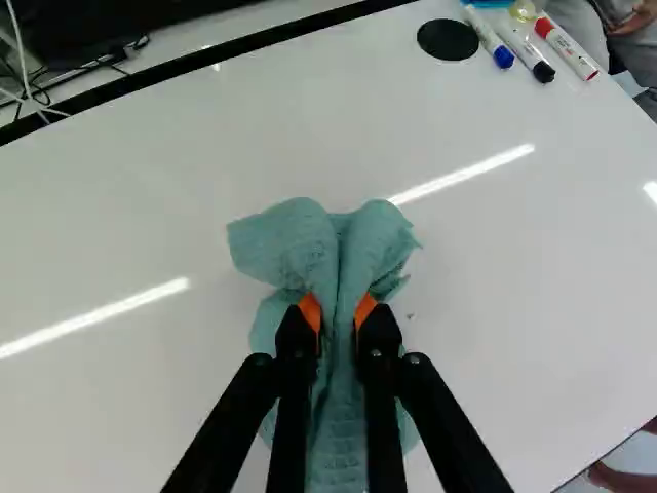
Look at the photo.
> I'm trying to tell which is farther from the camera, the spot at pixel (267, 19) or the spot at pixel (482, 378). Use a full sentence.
Between the spot at pixel (267, 19) and the spot at pixel (482, 378), the object deeper in the scene is the spot at pixel (267, 19).
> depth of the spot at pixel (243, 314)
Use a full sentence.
From the lens, the spot at pixel (243, 314) is about 242 mm away.
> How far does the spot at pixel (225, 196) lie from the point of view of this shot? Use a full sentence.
The range from the camera to the spot at pixel (225, 196) is 280 mm.
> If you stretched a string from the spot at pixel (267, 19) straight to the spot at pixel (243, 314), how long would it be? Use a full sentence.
Measured in 3D, the distance from the spot at pixel (267, 19) to the spot at pixel (243, 314) is 431 mm.
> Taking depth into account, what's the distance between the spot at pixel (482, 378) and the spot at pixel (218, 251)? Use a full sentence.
The distance separating the spot at pixel (482, 378) and the spot at pixel (218, 251) is roughly 288 mm.
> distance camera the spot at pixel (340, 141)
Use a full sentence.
The estimated depth of the spot at pixel (340, 141) from the camera is 302 mm.
